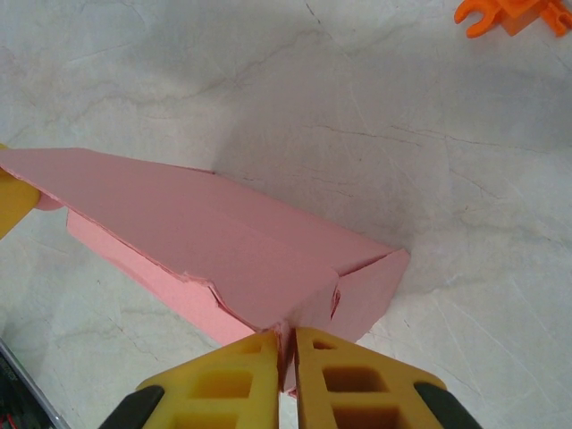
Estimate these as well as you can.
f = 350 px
The orange toy located at 513,13 is located 16.7 centimeters from the end effector's fingertips.
